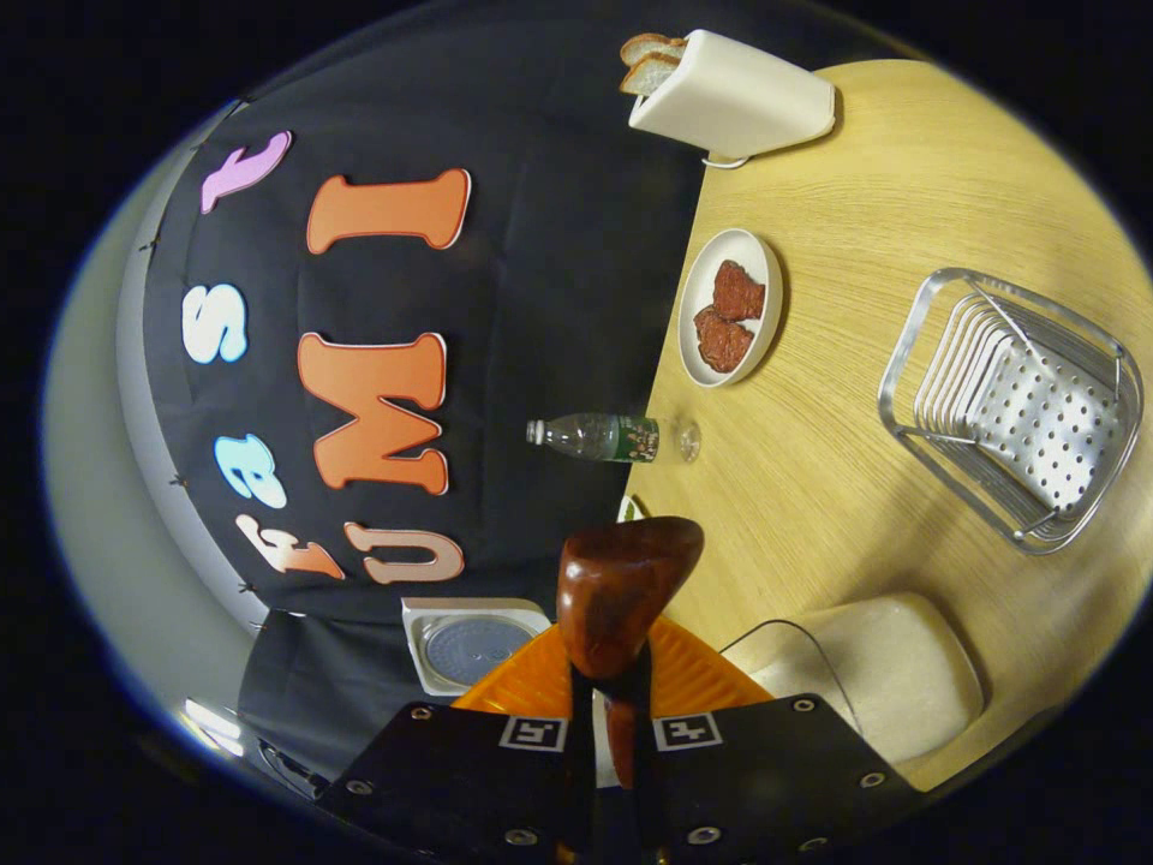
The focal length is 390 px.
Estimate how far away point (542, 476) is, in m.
0.764
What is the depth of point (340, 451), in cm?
62.8
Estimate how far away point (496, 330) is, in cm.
57.8
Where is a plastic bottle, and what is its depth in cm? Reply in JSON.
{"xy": [589, 436], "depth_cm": 43.6}
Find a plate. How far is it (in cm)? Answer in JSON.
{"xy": [733, 244], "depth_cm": 36.8}
